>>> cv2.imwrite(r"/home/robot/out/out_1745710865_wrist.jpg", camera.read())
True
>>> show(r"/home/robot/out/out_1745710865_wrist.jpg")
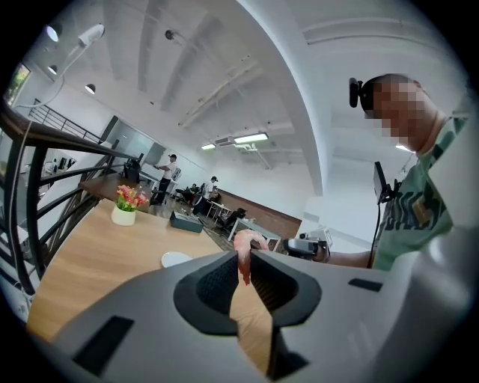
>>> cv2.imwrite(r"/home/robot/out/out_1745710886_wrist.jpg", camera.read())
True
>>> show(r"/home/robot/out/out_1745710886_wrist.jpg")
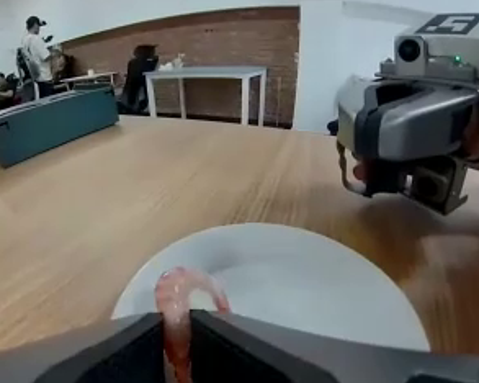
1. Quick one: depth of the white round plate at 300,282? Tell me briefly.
I'd say 16 centimetres.
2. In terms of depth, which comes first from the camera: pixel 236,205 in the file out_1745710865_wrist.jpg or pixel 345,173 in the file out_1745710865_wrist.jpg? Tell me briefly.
Pretty sure it's pixel 345,173 in the file out_1745710865_wrist.jpg.
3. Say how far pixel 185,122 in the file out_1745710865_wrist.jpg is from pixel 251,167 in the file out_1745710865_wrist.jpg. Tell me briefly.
~360 centimetres
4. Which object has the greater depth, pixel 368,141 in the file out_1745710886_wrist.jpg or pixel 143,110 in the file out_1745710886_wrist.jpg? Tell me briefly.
Pixel 143,110 in the file out_1745710886_wrist.jpg sits farther back.
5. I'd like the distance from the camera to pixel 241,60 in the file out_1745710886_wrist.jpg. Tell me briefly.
283 centimetres from the camera.
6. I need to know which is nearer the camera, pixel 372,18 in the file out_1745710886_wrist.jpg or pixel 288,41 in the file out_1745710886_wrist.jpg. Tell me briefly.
The closer one is pixel 372,18 in the file out_1745710886_wrist.jpg.
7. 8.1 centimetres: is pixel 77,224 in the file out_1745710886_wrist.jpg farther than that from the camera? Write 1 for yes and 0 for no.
1
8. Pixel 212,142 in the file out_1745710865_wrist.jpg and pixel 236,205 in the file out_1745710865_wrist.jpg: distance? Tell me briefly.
Straight line: 313 centimetres.
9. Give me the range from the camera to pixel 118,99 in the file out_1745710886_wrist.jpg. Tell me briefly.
The camera is 252 centimetres from pixel 118,99 in the file out_1745710886_wrist.jpg.
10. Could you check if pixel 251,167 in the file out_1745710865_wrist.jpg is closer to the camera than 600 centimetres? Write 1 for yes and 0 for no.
1
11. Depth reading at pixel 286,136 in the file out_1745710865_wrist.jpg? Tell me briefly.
Looks like 273 centimetres.
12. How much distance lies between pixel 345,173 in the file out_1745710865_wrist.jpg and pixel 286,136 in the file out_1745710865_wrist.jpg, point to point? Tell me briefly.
The distance is about 186 centimetres.
